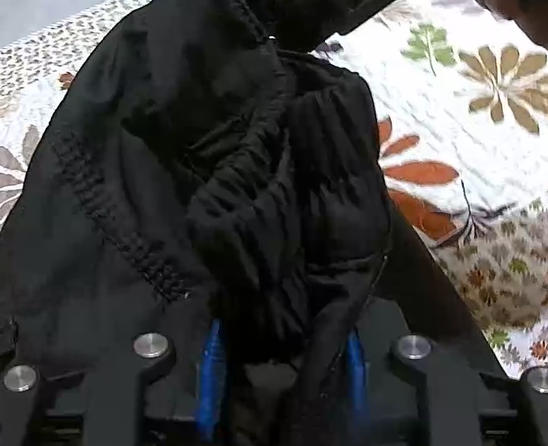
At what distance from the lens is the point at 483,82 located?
0.372m

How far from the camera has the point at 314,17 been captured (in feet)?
0.360

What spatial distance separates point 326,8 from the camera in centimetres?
10.6

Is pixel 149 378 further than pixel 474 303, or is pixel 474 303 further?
pixel 474 303

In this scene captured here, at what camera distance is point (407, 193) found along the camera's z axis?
0.318 meters

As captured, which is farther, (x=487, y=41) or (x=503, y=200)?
(x=487, y=41)

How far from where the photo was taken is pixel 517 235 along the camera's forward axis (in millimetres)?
280

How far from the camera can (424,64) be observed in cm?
40.1

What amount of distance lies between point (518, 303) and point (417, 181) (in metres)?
0.123

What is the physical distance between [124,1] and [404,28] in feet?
1.518

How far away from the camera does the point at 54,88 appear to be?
0.503 m

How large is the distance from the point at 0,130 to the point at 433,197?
512 millimetres

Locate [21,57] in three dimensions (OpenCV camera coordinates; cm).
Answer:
(-40.9, -24.9, 57.4)

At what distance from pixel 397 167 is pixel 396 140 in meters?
0.030

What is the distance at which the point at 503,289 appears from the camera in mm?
261

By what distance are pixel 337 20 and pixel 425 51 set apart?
357 millimetres

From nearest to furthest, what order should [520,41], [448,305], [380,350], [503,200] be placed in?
[380,350] → [448,305] → [503,200] → [520,41]

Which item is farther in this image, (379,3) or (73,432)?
(379,3)

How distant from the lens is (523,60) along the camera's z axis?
38.4cm

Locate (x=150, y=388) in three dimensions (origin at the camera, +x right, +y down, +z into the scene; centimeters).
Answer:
(-2.3, 3.1, 7.4)

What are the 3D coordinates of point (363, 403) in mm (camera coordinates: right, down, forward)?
(16, 33, 74)

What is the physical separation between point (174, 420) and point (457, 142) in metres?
0.332

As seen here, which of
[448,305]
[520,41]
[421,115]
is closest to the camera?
[448,305]
